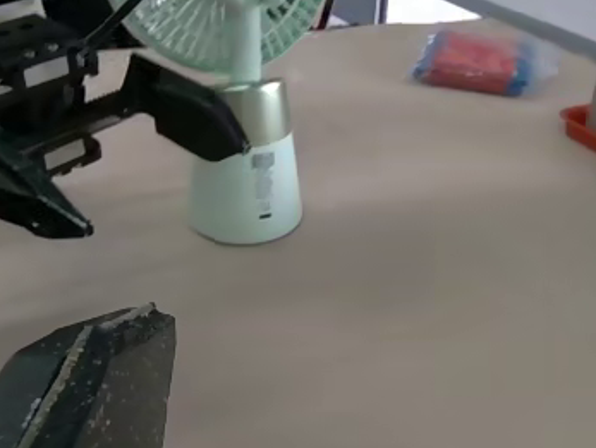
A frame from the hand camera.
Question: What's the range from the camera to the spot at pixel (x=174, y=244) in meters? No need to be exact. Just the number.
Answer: 0.44

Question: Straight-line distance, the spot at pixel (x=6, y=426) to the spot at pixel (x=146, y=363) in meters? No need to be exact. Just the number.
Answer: 0.02

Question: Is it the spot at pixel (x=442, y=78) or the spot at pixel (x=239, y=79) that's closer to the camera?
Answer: spot at pixel (x=239, y=79)

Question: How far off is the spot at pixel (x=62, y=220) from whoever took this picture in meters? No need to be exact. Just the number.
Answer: 0.26

